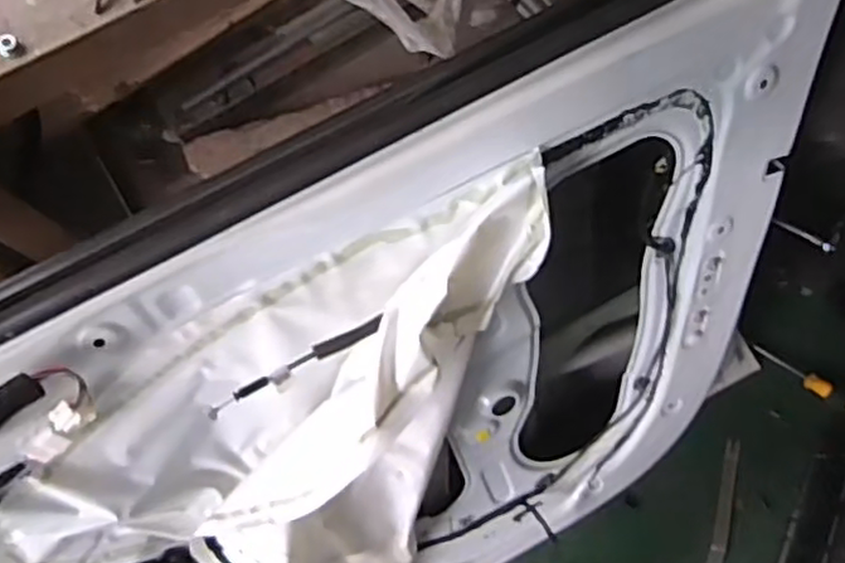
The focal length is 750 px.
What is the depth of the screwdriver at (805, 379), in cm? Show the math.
Edge pixels: (750, 346), (834, 394)
Actual size parallel to the image plane: about 15.0 cm
Size in the image = sqrt((834 - 750)^2 + (394 - 346)^2) = 97 px
Distance from the camera = focal length * actual size / size in the image = 750 * 15.0 / 97 = 116.0 cm
